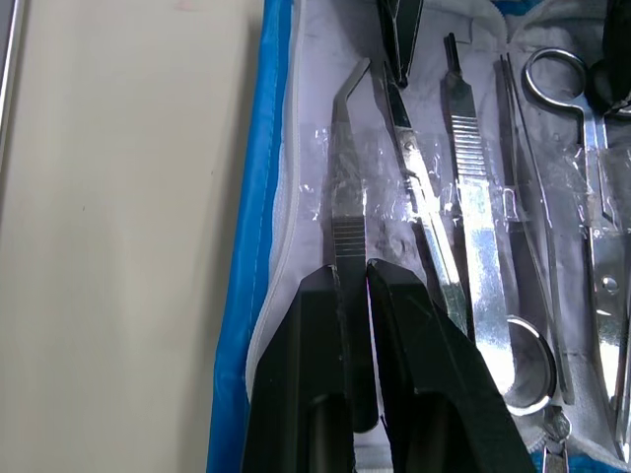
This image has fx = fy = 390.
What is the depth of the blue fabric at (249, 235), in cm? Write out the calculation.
Actual span ≈ 1.1 cm
Opposite edges: (235, 234), (271, 239)
Span in the image = √((271 - 235)² + (239 - 234)²) = 36 px
Distance = focal length × actual span / span in the image = 390 × 1.1 / 36 = 11.9 cm
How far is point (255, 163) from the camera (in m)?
0.124
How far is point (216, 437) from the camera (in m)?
0.104
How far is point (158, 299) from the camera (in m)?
0.124
